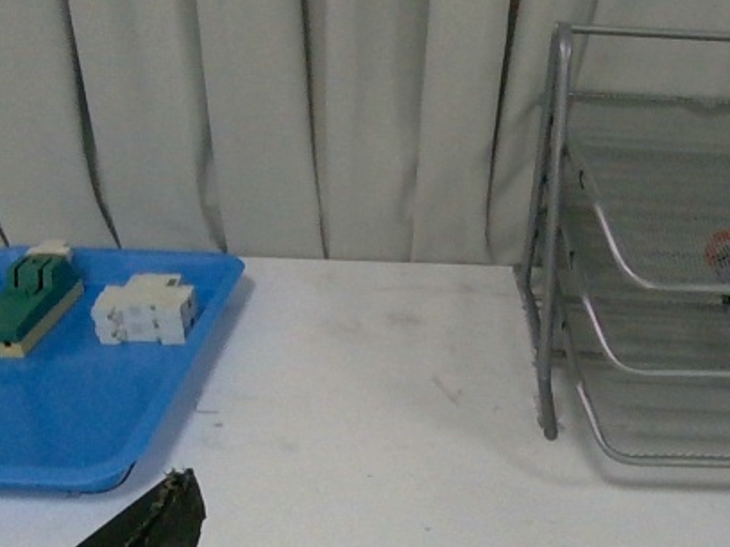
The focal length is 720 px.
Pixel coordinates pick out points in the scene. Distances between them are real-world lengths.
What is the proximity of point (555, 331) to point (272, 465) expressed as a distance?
0.26 metres

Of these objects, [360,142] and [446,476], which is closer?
[446,476]

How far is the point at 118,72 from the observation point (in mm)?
680

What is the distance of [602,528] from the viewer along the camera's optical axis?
16.78 inches

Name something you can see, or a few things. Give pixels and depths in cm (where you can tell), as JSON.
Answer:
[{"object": "green-and-cream block", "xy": [22, 306], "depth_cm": 62.9}, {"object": "flat blue tray", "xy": [22, 419]}, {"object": "rack", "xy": [559, 213], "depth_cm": 51.9}]

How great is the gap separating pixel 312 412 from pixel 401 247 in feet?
0.86

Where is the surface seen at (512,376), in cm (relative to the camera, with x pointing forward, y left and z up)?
(57.5, -12.1, -8.4)

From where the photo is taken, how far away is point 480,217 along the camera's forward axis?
717 mm

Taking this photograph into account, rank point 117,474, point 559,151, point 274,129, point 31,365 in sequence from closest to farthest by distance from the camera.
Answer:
point 117,474 → point 559,151 → point 31,365 → point 274,129

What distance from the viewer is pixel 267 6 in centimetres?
62.7

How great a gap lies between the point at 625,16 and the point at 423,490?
432 mm

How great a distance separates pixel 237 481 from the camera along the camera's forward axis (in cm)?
47.2

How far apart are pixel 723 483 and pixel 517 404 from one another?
0.509 ft

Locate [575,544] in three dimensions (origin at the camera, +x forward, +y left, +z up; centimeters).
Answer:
(41.6, -12.8, -16.5)

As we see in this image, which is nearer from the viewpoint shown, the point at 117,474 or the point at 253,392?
the point at 117,474

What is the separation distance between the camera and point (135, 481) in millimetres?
474

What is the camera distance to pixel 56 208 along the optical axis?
0.76m

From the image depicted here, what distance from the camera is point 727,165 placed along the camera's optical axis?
2.177 feet
